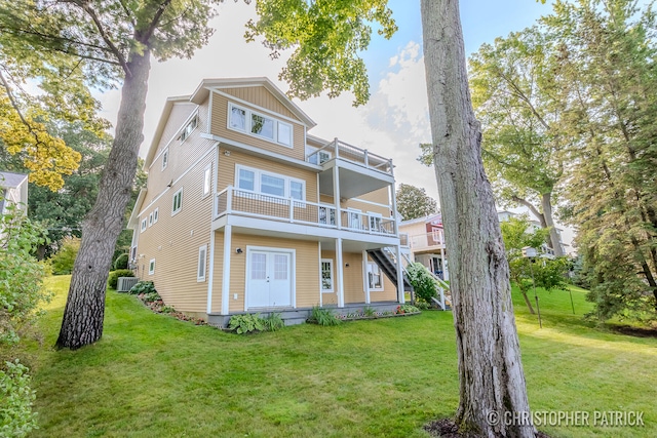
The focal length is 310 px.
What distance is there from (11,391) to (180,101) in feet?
47.0

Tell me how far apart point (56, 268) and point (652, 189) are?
29150 mm

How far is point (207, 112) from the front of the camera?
11.5m

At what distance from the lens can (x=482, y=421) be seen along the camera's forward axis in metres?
3.06

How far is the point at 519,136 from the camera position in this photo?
68.6 feet

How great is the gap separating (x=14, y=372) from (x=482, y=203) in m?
4.82

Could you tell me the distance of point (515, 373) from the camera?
3.19 m

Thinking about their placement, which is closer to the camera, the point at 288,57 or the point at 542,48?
the point at 288,57

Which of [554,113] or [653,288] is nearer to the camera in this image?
[653,288]

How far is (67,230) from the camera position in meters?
26.5

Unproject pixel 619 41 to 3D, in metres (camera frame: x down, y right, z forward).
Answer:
(-6.70, 10.98, 11.74)

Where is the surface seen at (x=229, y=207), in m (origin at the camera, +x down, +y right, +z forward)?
(-0.35, -3.04, 9.54)

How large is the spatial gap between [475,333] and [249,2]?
11.3m

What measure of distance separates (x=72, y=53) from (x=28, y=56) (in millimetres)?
1476

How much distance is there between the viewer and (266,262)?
11.1 meters

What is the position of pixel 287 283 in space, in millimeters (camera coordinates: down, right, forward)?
(2369, -1485, 11398)

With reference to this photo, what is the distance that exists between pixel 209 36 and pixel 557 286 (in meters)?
16.5

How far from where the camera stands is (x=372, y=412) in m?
4.10

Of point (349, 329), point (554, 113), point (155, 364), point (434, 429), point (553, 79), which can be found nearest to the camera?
point (434, 429)

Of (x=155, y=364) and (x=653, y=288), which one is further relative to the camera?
(x=653, y=288)

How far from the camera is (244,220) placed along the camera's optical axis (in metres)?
9.69

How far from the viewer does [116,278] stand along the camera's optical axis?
16094 millimetres

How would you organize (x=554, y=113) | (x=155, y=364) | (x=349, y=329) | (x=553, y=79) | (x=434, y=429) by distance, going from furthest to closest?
(x=554, y=113) → (x=553, y=79) → (x=349, y=329) → (x=155, y=364) → (x=434, y=429)
